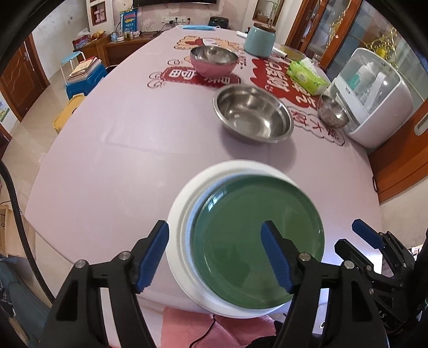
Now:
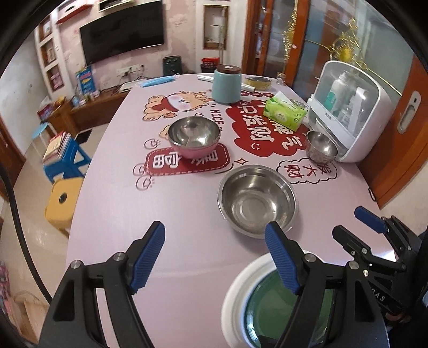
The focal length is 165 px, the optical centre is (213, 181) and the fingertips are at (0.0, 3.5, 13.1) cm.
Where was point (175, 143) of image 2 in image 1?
[193, 56]
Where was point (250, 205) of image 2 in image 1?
[245, 121]
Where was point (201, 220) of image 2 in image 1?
[193, 116]
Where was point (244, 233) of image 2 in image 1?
[230, 129]
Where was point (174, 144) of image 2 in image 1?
[192, 58]
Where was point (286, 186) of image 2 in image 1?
[283, 110]
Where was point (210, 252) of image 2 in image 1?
[189, 141]
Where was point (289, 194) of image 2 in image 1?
[285, 116]
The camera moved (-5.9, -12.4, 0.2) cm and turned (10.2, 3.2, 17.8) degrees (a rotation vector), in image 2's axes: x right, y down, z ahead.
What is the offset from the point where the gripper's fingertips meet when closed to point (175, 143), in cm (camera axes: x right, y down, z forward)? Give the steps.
Match in image 1: (193, 56)
Lens distortion: too large to triangulate
Depth by eye: about 33.4 cm
Right of the camera: about -8.0 cm
Down from the camera: about -8.0 cm
From the fingertips = (right, down, depth) - fingertips = (-8.0, -8.0, 33.4) - (0.0, 3.5, 13.1) = (-8.0, -11.5, 20.3) cm
Between the fingers? no
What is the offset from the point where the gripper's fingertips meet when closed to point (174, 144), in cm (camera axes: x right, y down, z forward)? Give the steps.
Match in image 1: (192, 58)
Lens distortion: too large to triangulate
Depth by eye: about 33.5 cm
Right of the camera: about -8.2 cm
Down from the camera: about -7.9 cm
From the fingertips = (right, down, depth) - fingertips = (-8.2, -7.9, 33.5) - (0.0, 3.5, 13.1) = (-8.2, -11.4, 20.4) cm
Between the fingers? no
